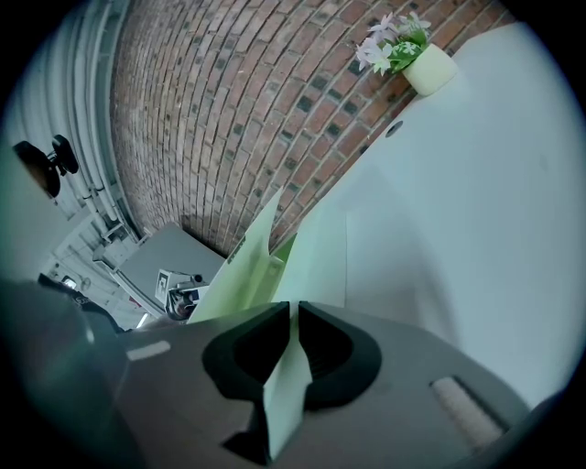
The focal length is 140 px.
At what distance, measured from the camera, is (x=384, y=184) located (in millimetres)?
186

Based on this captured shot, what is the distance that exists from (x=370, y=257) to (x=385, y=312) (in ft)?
0.20

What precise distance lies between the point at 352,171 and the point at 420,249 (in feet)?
1.07

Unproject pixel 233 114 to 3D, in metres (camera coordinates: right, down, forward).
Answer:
(-0.213, -0.426, 0.377)

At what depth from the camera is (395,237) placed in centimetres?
12.6

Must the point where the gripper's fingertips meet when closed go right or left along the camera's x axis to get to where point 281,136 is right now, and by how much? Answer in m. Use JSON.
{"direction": "left", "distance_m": 0.031}

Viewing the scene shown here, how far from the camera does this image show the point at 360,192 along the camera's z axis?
23.5cm

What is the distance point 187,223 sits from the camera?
885 mm

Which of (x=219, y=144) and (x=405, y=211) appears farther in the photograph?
(x=219, y=144)

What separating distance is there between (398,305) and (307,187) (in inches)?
18.94

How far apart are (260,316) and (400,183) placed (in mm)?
221

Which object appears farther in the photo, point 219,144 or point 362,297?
point 219,144

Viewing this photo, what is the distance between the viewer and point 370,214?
182 millimetres

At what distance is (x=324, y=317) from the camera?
0.263ft

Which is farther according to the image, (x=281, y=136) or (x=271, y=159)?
(x=271, y=159)

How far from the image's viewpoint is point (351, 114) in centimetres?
30.9

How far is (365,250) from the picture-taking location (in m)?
0.16

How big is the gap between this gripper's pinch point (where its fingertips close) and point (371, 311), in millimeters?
86

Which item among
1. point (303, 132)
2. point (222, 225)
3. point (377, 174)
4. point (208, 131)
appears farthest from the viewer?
point (222, 225)

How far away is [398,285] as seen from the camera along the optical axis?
0.317ft

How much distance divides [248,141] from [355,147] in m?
0.37

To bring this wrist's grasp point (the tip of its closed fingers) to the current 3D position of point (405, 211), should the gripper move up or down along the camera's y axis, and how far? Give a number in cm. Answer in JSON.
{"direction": "up", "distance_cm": 8.0}

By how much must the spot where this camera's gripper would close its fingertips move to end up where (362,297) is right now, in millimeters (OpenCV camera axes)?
(81, 14, 25)

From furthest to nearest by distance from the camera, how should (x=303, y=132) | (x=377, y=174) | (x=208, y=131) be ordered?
(x=208, y=131)
(x=303, y=132)
(x=377, y=174)

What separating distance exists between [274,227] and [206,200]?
416 millimetres

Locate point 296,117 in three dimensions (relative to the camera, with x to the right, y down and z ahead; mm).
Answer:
(10, -365, 355)

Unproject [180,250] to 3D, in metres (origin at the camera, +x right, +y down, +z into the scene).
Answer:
(-0.742, 0.103, 0.765)
